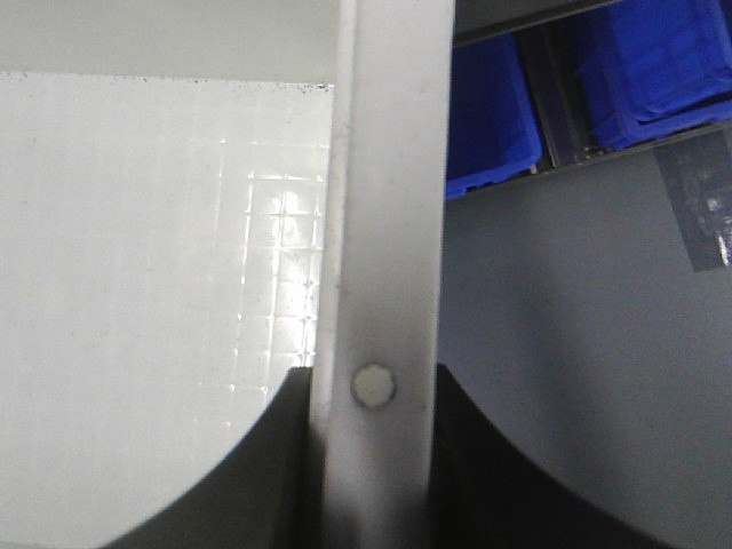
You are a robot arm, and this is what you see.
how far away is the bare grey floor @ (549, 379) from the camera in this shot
1.054 m
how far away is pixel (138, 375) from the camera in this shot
0.301 m
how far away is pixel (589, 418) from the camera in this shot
1.044 m
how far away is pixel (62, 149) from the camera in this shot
0.321 m
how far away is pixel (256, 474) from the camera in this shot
0.082 m
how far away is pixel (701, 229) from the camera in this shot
1.375 m
